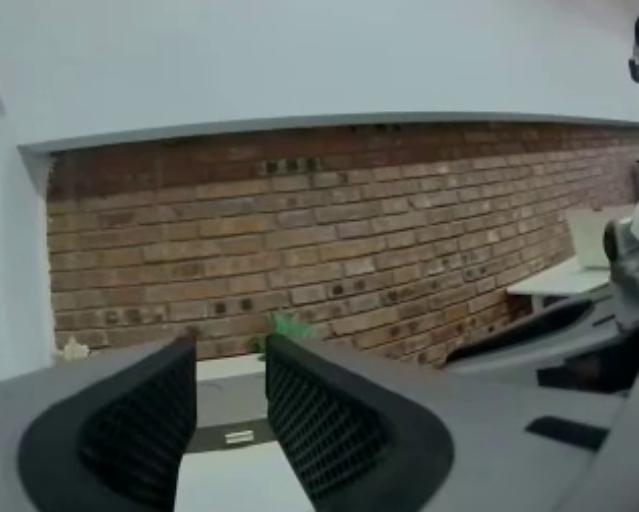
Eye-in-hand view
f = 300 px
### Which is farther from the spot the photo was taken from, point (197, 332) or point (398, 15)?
Point (398, 15)

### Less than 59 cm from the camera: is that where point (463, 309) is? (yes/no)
No

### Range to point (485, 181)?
128.0 cm

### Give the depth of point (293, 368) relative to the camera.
10.2 cm

